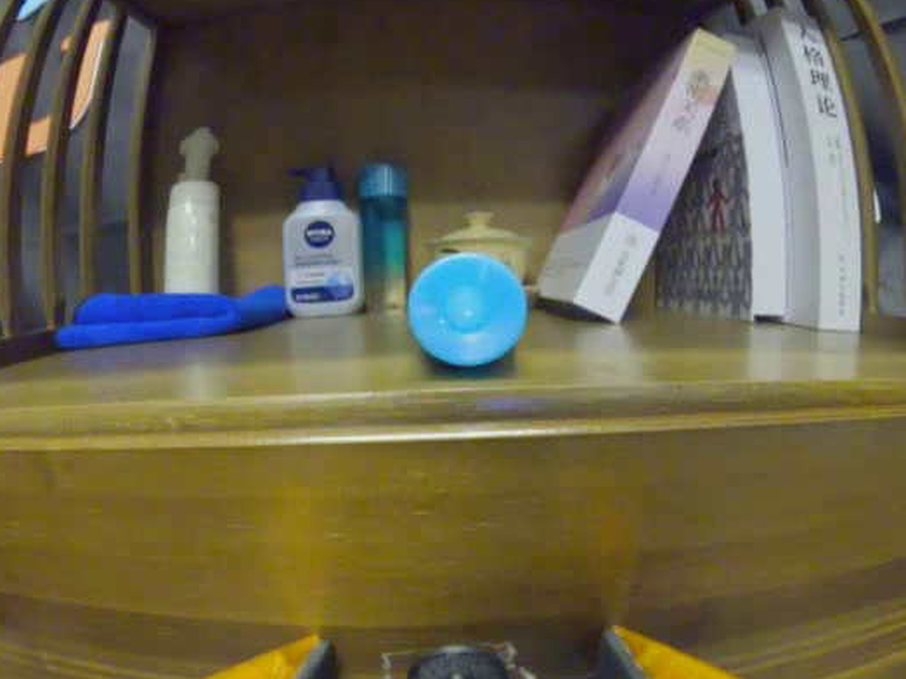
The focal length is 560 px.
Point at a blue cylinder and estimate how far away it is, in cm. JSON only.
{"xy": [468, 298], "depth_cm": 14.2}
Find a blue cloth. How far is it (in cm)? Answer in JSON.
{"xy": [151, 316], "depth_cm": 29.6}
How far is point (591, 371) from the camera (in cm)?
14.0
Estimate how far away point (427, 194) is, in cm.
42.5
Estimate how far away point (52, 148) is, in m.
0.25
